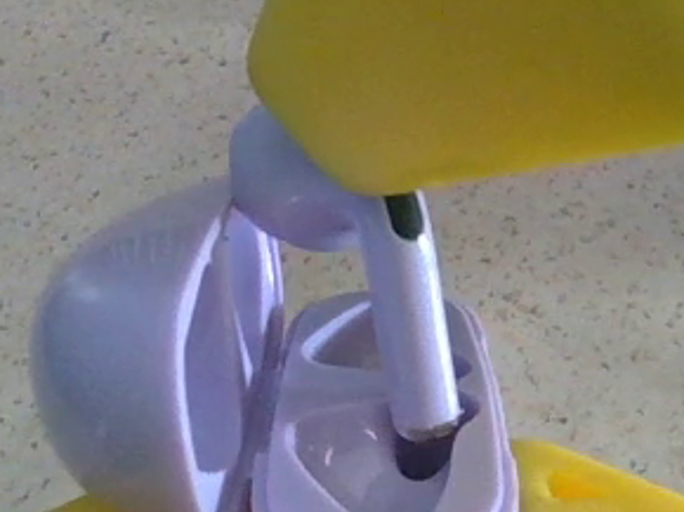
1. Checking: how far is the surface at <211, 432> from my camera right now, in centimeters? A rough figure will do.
~7 cm
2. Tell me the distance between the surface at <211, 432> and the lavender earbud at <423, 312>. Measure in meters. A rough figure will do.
~0.02 m
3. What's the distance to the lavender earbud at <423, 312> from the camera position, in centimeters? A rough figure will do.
~7 cm
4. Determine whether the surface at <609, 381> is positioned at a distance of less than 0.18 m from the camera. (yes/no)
No
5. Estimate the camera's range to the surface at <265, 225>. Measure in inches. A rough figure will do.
~3 in
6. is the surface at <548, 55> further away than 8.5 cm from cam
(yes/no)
No
